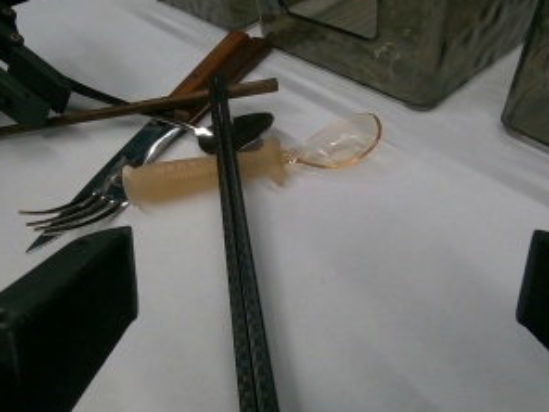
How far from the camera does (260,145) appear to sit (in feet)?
0.675

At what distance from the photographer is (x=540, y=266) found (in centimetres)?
7.7

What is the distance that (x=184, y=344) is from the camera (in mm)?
152

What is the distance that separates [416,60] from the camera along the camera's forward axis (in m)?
0.203

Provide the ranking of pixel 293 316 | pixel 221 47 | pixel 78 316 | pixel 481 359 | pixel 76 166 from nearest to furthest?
1. pixel 78 316
2. pixel 481 359
3. pixel 293 316
4. pixel 76 166
5. pixel 221 47

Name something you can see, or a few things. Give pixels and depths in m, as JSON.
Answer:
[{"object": "black chopstick", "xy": [240, 257], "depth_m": 0.159}]

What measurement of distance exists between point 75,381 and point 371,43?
209 millimetres

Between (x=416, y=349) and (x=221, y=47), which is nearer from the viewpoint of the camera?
(x=416, y=349)

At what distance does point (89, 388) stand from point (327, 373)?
86mm

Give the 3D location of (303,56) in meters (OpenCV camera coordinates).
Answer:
(0.020, -0.101, 0.274)

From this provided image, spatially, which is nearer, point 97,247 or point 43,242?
point 97,247

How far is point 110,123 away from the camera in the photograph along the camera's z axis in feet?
0.875

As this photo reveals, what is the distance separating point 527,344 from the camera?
130mm

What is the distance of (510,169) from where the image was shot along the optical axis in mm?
182

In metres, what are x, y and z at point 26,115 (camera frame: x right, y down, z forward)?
(-0.148, -0.054, 0.244)

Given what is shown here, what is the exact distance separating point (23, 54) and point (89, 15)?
0.669 ft

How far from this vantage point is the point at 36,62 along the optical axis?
0.815 ft

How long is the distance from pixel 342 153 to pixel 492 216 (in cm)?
7.6
